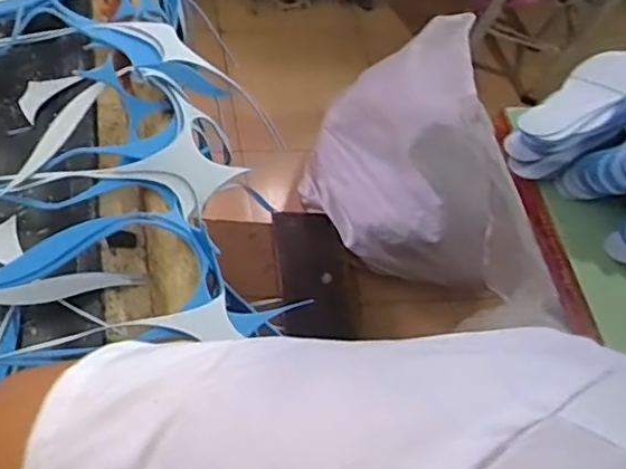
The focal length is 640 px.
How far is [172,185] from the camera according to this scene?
567 mm

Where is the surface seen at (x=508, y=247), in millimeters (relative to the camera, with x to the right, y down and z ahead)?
(405, 24, 1547)

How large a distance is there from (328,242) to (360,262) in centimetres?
13.6

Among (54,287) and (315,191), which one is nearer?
(54,287)

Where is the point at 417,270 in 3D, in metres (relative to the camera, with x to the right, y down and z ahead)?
(0.250, 0.091, 1.778)

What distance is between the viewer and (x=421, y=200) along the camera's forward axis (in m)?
1.60

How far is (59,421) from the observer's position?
268 millimetres

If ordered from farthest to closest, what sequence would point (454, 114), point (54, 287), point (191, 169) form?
point (454, 114)
point (191, 169)
point (54, 287)

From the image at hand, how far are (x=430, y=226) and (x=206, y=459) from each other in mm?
1435

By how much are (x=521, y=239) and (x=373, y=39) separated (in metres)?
1.13

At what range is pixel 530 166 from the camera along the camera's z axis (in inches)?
44.64

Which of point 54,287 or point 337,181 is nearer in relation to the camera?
point 54,287

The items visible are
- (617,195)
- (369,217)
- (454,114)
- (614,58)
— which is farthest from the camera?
(369,217)

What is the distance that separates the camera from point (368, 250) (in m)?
1.72

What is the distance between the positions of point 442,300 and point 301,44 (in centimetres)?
104.4

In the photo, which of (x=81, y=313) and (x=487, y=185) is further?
(x=487, y=185)

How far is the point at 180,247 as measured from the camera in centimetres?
55.0

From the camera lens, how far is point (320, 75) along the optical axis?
2384 mm

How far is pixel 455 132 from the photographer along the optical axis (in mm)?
1426

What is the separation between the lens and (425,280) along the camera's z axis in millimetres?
1835

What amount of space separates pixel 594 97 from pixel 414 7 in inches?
61.35

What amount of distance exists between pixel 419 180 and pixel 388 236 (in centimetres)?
16.1

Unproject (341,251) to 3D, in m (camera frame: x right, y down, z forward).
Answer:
(0.061, 0.045, 1.821)
